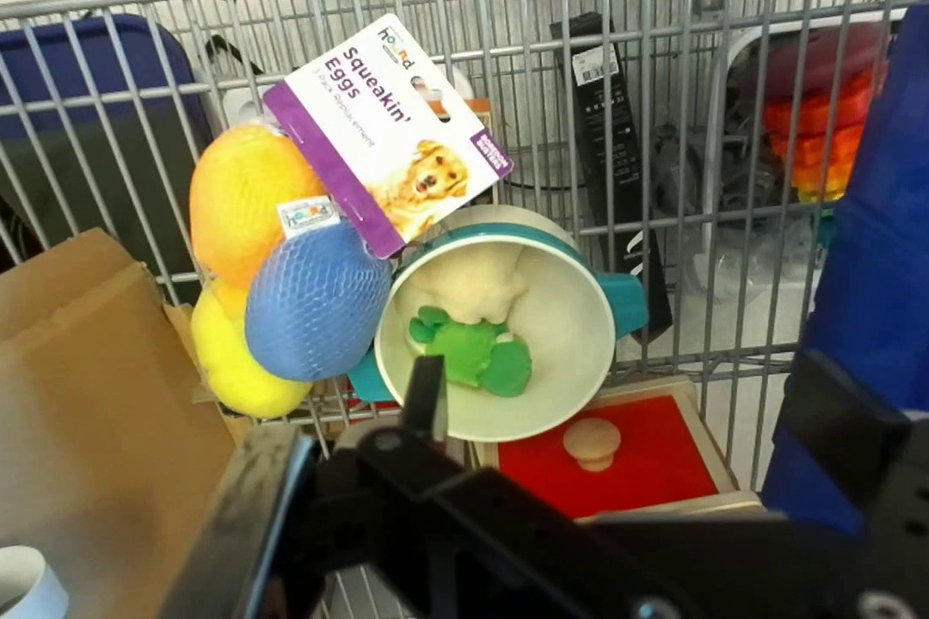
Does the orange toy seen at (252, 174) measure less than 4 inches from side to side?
yes

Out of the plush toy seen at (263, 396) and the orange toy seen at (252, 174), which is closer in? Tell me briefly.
Going with the orange toy.

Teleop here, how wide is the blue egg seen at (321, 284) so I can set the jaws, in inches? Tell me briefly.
Around 2.2 inches across.

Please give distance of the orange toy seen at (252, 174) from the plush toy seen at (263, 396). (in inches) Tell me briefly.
Around 4.5 inches.

